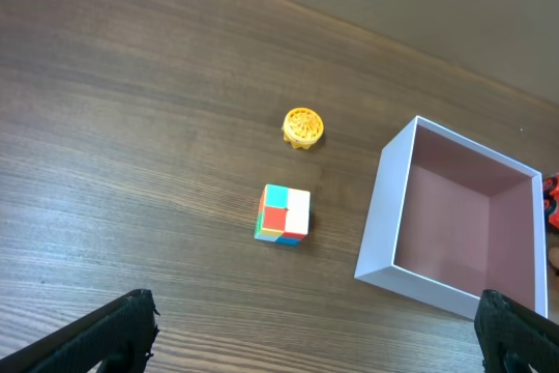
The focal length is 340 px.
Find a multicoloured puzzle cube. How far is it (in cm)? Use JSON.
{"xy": [283, 212], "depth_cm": 35.3}
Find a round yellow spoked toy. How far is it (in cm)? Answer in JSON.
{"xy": [303, 124], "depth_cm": 43.3}
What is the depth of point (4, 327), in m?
0.292
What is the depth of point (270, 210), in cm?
35.0
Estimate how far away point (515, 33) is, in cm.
53.7
